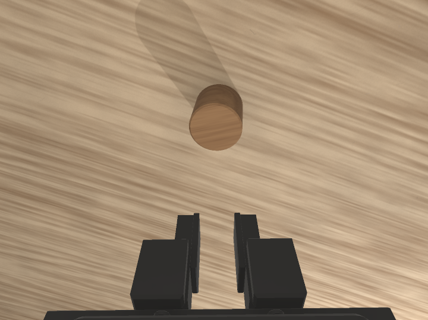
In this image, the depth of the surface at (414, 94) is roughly 24.6 cm.
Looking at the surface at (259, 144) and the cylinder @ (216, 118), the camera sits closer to the cylinder @ (216, 118).
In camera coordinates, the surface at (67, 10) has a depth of 23.4 cm.
